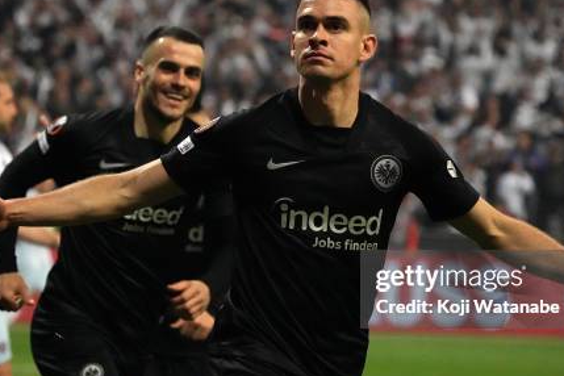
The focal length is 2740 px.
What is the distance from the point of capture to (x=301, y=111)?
415 inches

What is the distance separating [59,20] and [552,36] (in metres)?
9.46

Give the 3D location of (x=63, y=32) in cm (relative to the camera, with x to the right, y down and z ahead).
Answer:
(-368, -263, 4624)

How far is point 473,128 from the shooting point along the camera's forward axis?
45623mm

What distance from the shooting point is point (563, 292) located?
35.9 feet

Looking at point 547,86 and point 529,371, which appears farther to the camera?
point 547,86

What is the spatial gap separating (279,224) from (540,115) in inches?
1471

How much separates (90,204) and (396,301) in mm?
1480

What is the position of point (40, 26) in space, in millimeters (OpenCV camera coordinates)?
(-4106, -2733, 46490)

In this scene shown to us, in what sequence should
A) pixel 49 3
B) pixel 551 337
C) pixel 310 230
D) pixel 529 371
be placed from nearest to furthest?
pixel 310 230 < pixel 529 371 < pixel 551 337 < pixel 49 3

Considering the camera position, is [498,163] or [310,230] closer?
[310,230]

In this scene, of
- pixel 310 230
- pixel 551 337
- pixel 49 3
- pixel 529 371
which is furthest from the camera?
pixel 49 3

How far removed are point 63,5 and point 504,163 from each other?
926 cm

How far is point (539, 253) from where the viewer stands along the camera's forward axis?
34.9ft

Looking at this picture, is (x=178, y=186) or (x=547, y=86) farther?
(x=547, y=86)

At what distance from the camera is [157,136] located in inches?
532

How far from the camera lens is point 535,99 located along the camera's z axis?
47779 mm

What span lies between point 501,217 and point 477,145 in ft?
110

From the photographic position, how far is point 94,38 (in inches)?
1822

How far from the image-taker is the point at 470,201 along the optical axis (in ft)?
34.9

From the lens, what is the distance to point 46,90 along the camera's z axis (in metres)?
44.2

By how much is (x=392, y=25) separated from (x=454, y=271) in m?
39.1

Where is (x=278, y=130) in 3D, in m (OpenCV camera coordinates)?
(-0.01, -0.22, 10.40)
